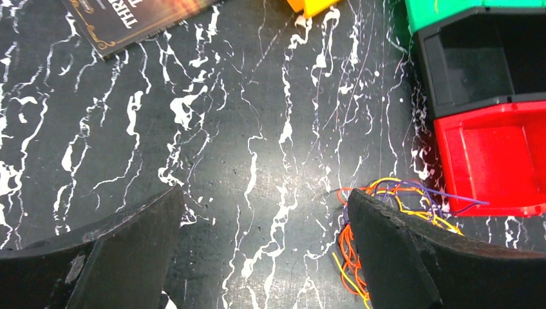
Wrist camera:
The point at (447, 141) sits 33.5 centimeters from the camera.
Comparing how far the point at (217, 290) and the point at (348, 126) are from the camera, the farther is the point at (348, 126).
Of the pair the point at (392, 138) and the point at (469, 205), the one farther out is the point at (392, 138).
